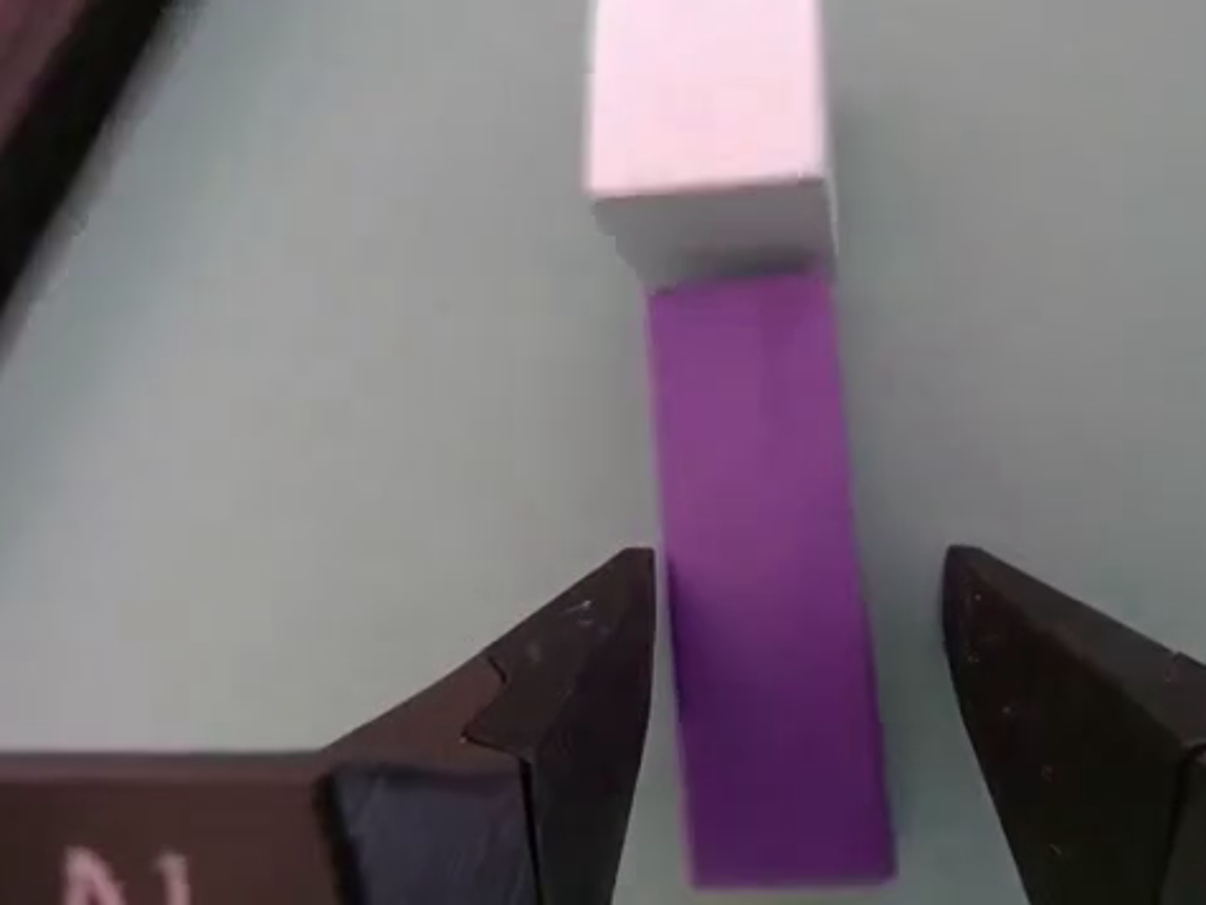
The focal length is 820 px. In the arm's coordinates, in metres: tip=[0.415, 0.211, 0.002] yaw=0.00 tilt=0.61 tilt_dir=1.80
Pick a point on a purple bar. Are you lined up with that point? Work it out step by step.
Purple bar: at (768, 627)
Spot straight below the gripper: (799, 599)
Gap right in the image: about -0.003 m
Gap up in the image: about -0.004 m
Image right, in the arm's axes = (cos(yaw), sin(yaw)) = (cos(0.00), sin(0.00)) = (1.000, 0.000)
Image up, in the arm's axes = (-sin(yaw), cos(yaw)) = (0.000, 1.000)
Move = gap right * image right + gap up * image up = -0.003 * (1.000, 0.000) + (-0.004) * (0.000, 1.000) = (-0.003, -0.004) m
Goal = tip + move = (0.415, 0.211) + (-0.003, -0.004) = (0.412, 0.207) m
Distance to move = sqrt((-0.003)^2 + (-0.004)^2) = 0.005 m
Lined up (within 0.02 m)? 0.005 < 0.02, so yes
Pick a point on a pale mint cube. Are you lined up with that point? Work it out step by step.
Pale mint cube: at (705, 120)
Spot straight below the gripper: (799, 599)
Gap right in the image: about -0.007 m
Gap up in the image: about 0.051 m
Image right, in the arm's axes = (cos(yaw), sin(yaw)) = (cos(0.00), sin(0.00)) = (1.000, 0.000)
Image up, in the arm's axes = (-sin(yaw), cos(yaw)) = (0.000, 1.000)
Move = gap right * image right + gap up * image up = -0.007 * (1.000, 0.000) + 0.051 * (0.000, 1.000) = (-0.007, 0.051) m
Goal = tip + move = (0.415, 0.211) + (-0.007, 0.051) = (0.408, 0.262) m
Distance to move = sqrt((-0.007)^2 + 0.051^2) = 0.051 m
Lined up (within 0.02 m)? 0.051 >= 0.02, so no
